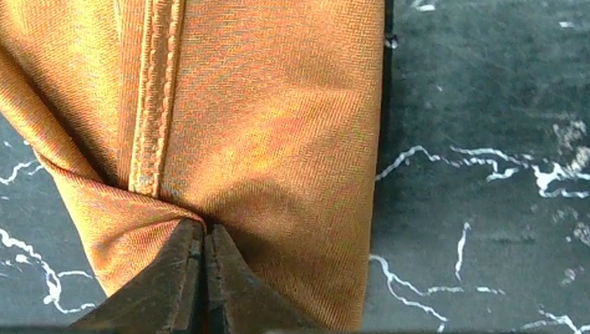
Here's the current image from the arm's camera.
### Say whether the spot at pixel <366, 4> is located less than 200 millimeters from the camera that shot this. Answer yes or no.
Yes.

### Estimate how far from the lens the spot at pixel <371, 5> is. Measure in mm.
About 118 millimeters.

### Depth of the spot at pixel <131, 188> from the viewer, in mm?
About 140 millimeters.

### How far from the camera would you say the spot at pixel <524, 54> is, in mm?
About 122 millimeters.

